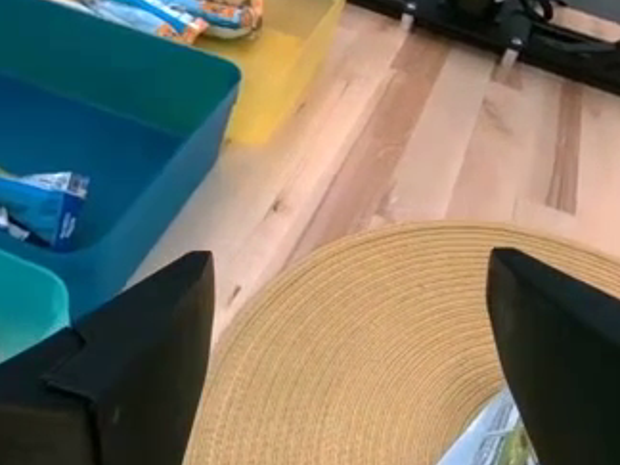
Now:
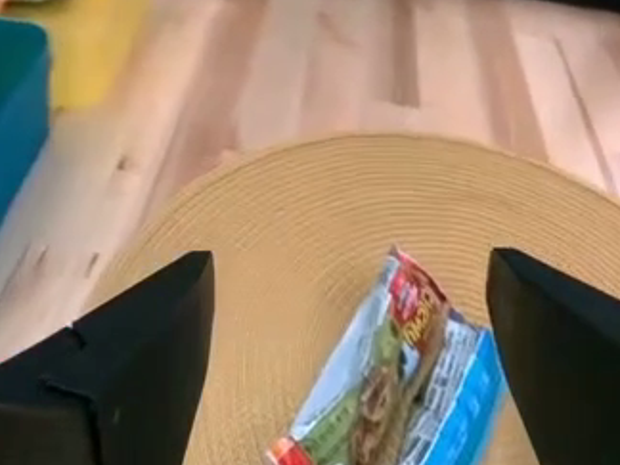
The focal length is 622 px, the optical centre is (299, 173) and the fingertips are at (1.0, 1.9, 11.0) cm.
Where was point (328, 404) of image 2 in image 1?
out of view
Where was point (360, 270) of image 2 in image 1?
[493, 367]
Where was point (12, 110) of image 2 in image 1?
[198, 135]
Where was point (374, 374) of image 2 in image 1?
out of view
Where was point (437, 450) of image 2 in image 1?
out of view
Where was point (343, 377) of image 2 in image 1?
out of view
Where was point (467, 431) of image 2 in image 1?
out of view
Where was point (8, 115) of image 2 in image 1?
[194, 140]
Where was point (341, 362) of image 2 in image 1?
[460, 457]
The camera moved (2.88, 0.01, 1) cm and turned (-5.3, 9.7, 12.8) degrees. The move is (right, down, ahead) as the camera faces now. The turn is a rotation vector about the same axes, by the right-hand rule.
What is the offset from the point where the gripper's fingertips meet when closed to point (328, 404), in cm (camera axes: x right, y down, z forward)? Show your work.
Same point in image 1: out of view, so can't triangulate
Depth by eye ≈ 26.3 cm
Right of the camera = (x − centre x) × depth / focal length = (328 − 299) × 26.3 / 622 = 1.2 cm
Down from the camera = (y − centre y) × depth / focal length = (404 − 173) × 26.3 / 622 = 9.8 cm
From the fingertips = (right, down, depth) − fingertips = (1.2, 9.8, 26.3) − (1.0, 1.9, 11.0) = (0.2, 7.9, 15.3) cm
Would the fingertips close on that exact spot? no
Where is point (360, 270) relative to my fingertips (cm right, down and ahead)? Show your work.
Same point in image 1: (493, 367)
Lens distortion: small
Corrected for the turn = (493, 367) rotated by (5.3, -9.7, -12.8) degrees = (409, 266)
Disparity in x = 409 − 360 = 49 px
Pixels from centre = 409 − 299 = 110 px
Depth = (focal length × move right − pixels from centre × move ahead) / disparity = (622 × 2.88 − 110 × 1) / 49 = (1791.36 − 110) / 49 = 1681.36 / 49 = 34.3 cm
Right of the camera = (x − centre x) × depth / focal length = (360 − 299) × 34.3 / 622 = 3.4 cm
Down from the camera = (y − centre y) × depth / focal length = (270 − 173) × 34.3 / 622 = 5.3 cm
From the fingertips = (right, down, depth) − fingertips = (3.4, 5.3, 34.3) − (1.0, 1.9, 11.0) = (2.4, 3.4, 23.3) cm
Would the fingertips close on that exact spot? no
